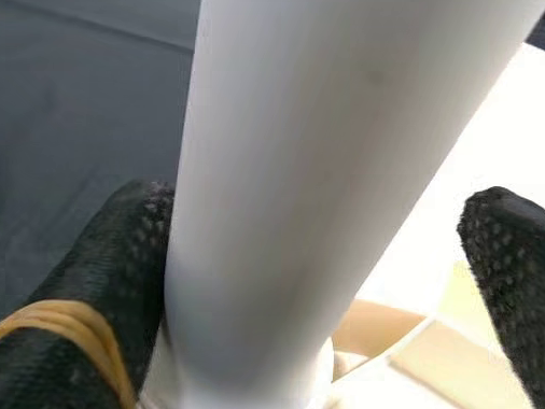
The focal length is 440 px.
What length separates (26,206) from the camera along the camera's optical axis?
182 mm

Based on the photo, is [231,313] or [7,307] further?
[7,307]

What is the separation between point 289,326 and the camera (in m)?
0.070

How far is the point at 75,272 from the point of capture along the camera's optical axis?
2.56 inches

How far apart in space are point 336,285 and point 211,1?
0.138ft

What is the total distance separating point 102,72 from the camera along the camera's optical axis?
0.854ft

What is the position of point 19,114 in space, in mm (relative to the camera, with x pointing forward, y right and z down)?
(217, -124, -45)

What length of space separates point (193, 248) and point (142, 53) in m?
0.255

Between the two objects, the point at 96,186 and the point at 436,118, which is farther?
the point at 96,186

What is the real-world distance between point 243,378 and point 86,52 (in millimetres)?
255

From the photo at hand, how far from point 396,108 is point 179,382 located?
0.217ft

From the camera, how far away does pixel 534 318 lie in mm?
71

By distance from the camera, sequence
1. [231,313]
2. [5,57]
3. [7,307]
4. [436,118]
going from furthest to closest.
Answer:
[5,57] > [7,307] > [231,313] > [436,118]

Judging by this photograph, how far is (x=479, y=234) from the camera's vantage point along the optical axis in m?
0.087

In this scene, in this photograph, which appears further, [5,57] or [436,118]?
[5,57]

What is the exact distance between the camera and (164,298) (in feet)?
0.261

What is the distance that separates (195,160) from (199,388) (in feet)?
0.152

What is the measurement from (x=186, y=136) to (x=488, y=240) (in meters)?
0.061

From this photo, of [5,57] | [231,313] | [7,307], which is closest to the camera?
[231,313]

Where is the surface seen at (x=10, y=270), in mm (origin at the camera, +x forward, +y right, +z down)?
(163, -95, 24)

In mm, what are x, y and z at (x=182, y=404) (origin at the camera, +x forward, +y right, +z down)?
(86, -17, 38)

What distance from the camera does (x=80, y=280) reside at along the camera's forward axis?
0.064 metres

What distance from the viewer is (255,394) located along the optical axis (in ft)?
0.271
